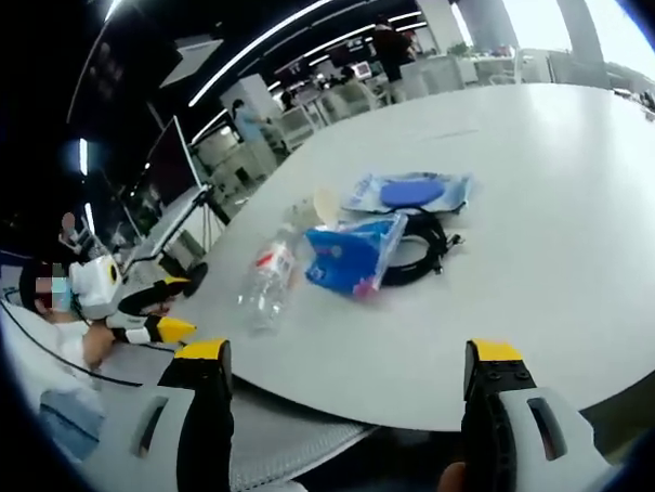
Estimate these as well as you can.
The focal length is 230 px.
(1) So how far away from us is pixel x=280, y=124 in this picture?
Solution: That's 2.86 m.
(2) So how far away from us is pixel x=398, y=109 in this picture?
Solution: That's 0.83 m.
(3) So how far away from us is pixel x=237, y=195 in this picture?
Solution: That's 4.31 m.
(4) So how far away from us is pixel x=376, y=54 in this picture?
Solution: That's 1.95 m.
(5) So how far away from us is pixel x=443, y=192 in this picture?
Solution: That's 0.31 m.
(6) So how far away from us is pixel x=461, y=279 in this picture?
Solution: That's 0.21 m.
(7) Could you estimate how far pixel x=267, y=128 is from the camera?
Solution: 3.32 m from the camera.
